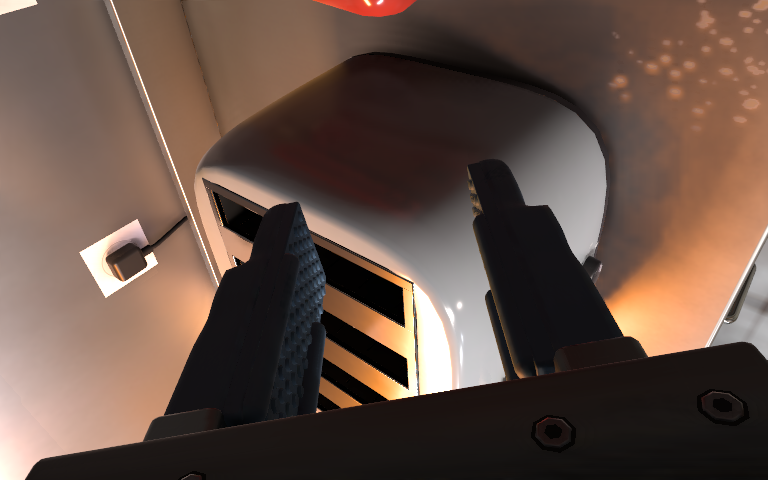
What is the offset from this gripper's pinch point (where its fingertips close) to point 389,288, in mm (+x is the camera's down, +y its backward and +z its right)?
(35, -178, 1)

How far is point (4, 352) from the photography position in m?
0.61

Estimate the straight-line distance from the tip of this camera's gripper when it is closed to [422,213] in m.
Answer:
0.13

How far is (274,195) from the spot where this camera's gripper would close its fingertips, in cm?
18.4

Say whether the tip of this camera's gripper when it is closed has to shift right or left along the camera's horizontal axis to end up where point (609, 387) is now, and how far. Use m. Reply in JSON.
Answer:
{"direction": "right", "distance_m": 0.024}

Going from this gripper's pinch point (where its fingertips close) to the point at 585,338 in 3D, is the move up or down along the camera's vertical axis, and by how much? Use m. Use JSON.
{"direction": "down", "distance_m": 0.020}

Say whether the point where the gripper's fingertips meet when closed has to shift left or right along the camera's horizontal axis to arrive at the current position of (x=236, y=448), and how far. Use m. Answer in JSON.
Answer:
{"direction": "left", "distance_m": 0.021}

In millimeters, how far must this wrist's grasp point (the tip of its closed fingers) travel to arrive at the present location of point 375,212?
137

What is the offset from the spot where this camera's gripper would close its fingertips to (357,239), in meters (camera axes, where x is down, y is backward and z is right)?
(0.004, -0.137, -0.017)

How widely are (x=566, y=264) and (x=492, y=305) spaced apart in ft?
0.11

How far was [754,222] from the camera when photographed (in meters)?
0.34

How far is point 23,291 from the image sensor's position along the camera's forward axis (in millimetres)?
598

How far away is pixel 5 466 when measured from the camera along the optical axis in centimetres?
65.9

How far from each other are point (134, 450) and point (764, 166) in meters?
0.37

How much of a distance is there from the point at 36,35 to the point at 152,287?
34.4 centimetres

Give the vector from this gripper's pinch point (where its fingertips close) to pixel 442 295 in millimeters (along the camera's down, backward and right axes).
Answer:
(33, -122, 28)

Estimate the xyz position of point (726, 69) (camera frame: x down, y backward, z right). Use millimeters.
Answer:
(-97, -302, 195)

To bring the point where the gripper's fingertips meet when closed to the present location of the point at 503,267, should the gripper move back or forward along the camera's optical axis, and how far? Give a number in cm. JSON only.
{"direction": "back", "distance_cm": 5.2}

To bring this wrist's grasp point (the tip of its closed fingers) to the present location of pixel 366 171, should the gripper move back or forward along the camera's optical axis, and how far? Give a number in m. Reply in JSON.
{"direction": "forward", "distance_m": 0.158}

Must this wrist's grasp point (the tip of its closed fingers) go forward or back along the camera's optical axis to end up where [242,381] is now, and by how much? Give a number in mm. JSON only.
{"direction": "back", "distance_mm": 62}
